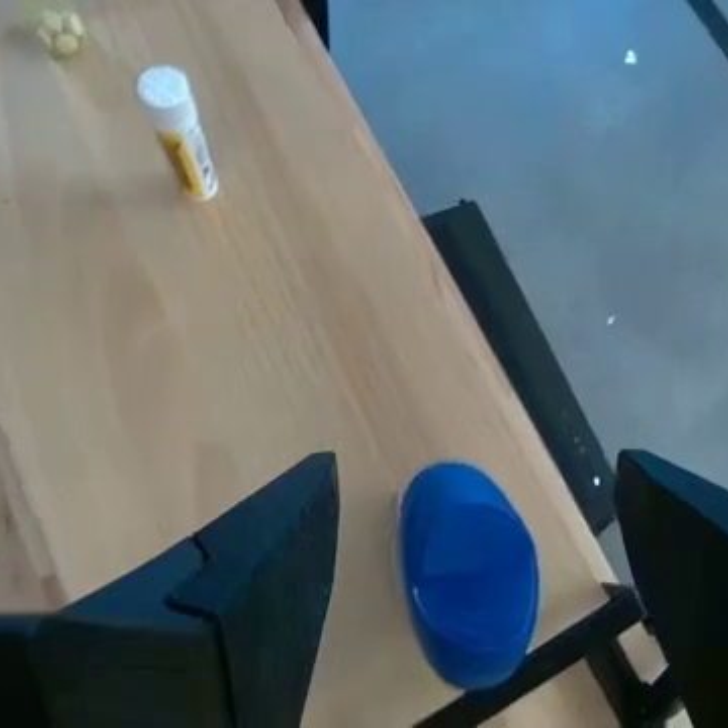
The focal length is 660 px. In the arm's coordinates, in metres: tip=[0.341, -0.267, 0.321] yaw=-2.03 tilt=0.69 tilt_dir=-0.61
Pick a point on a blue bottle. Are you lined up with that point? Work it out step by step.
Blue bottle: at (470, 571)
Spot straight below the gripper: (421, 524)
Gap right in the image: about 0.013 m
Gap up in the image: about -0.013 m
Image right, in the arm's axes = (cos(yaw), sin(yaw)) = (cos(-2.03), sin(-2.03)) = (-0.443, -0.896)
Image up, in the arm's axes = (-sin(yaw), cos(yaw)) = (0.896, -0.443)
Move = gap right * image right + gap up * image up = 0.013 * (-0.443, -0.896) + (-0.013) * (0.896, -0.443) = (-0.017, -0.006) m
Goal = tip + move = (0.341, -0.267) + (-0.017, -0.006) = (0.324, -0.273) m
Length of the move = sqrt((-0.017)^2 + (-0.006)^2) = 0.018 m
Lined up (within 0.02 m)? 0.018 < 0.02, so yes
